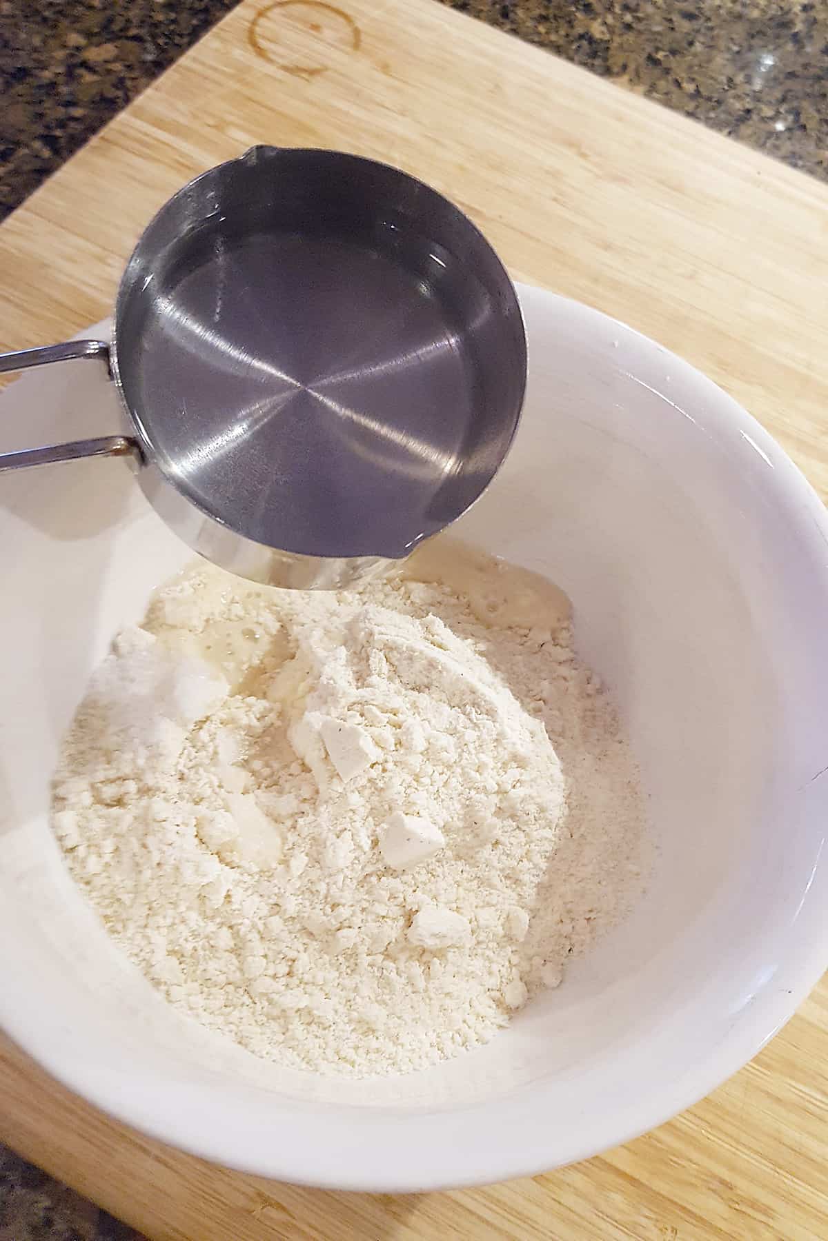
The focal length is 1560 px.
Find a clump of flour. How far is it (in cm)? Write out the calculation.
Pixel: (352, 808)
Endpoints: (54, 803), (639, 818)
Size in pixels = √((639 − 54)² + (818 − 803)²) = 585 px
Physical size ≈ 15.0 cm
Depth = focal length × physical size ÷ size in pixels = 1560 × 15.0 ÷ 585 = 40.0 cm
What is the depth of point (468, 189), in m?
0.50
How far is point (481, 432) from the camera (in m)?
0.39
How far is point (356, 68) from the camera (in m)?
0.51
